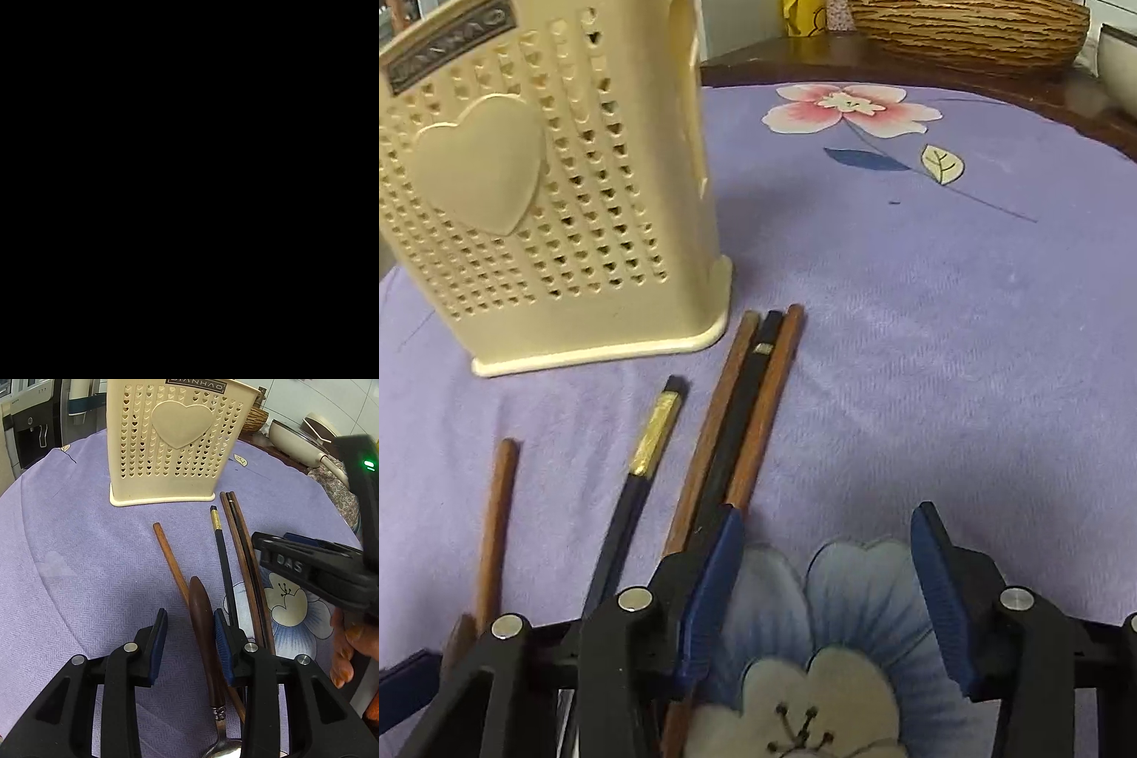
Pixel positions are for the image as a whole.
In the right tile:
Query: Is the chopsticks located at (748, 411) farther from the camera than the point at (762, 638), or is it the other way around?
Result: The chopsticks located at (748, 411)
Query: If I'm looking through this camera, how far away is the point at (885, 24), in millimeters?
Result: 466 millimeters
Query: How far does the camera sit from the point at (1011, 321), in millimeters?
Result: 167 millimeters
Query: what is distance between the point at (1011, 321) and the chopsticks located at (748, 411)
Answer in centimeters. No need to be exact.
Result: 11 centimeters
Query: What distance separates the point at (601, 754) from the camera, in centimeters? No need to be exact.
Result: 4 centimeters
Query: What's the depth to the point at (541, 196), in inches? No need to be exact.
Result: 5 inches
